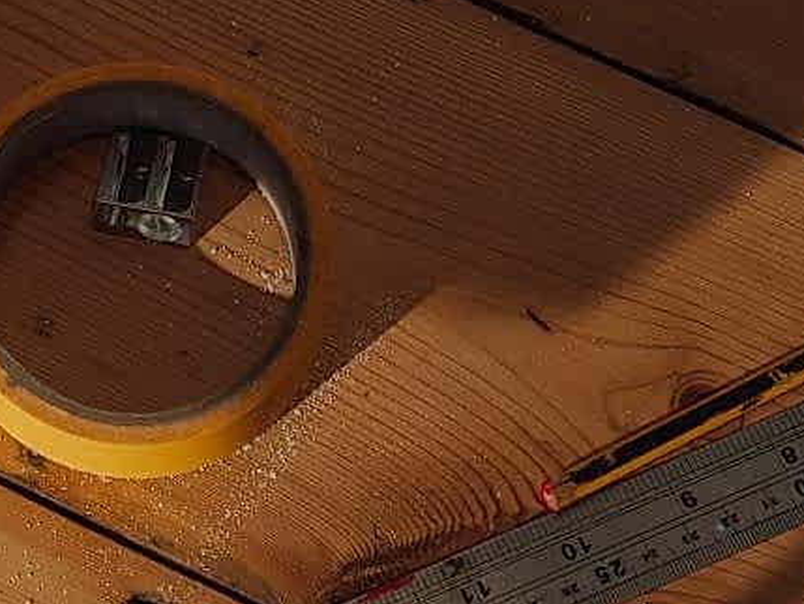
Compute the depth of the roll of yellow masking tape in camera coordinates. I need it in millimeters.
819 mm
